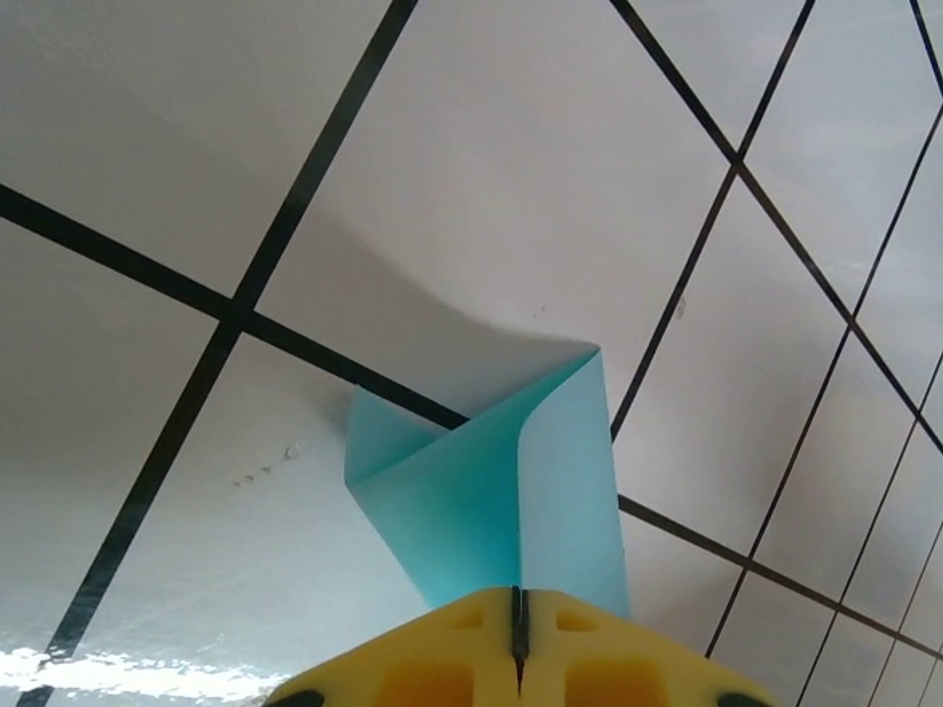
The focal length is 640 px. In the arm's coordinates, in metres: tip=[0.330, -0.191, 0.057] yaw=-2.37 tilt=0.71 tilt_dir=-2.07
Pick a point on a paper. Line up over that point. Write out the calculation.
Paper: at (502, 502)
Spot straight below the gripper: (374, 513)
Offset right in the image ≈ 0.025 m
Offset up in the image ≈ -0.001 m
Image right, in the arm's axes = (cos(yaw), sin(yaw)) = (cos(-2.37), sin(-2.37)) = (-0.717, -0.697)
Image up, in the arm's axes = (-sin(yaw), cos(yaw)) = (0.697, -0.717)
Move = offset right × image right + offset up × image up = 0.025 × (-0.717, -0.697) + (-0.001) × (0.697, -0.717) = (-0.019, -0.017) m
New position = tip + move = (0.330, -0.191) + (-0.019, -0.017) = (0.311, -0.208) m
Distance to move = √((-0.019)² + (-0.017)²) = 0.025 m
Lined up before moving (within 0.02 m)? 0.025 ≥ 0.02, so no
